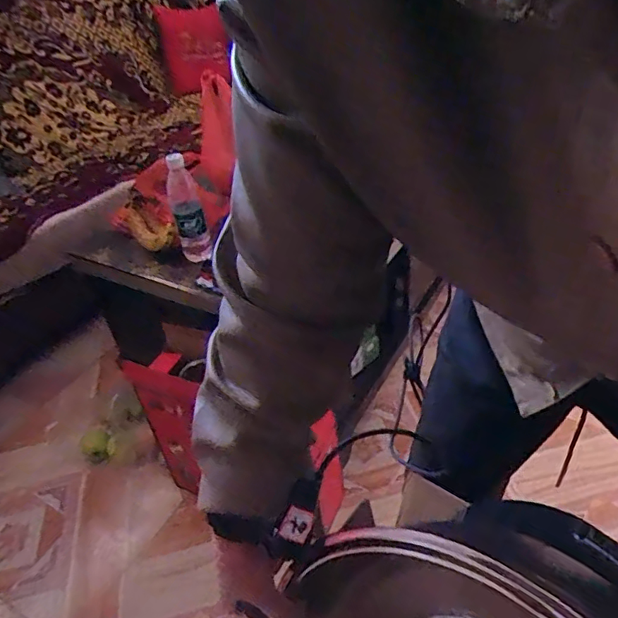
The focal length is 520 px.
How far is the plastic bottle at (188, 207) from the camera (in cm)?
108.0
